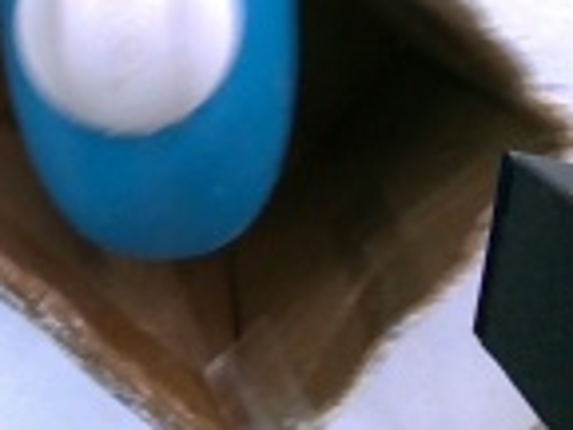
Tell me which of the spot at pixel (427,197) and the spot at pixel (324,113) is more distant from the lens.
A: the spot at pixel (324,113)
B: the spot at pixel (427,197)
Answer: A
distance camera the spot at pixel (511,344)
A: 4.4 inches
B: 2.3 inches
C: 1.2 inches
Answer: A
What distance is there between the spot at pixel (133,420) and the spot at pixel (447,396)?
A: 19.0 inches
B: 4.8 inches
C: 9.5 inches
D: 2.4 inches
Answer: B
